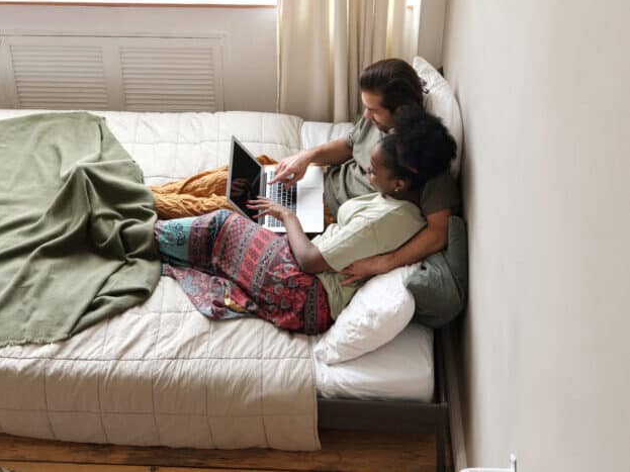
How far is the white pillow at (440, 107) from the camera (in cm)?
222.3
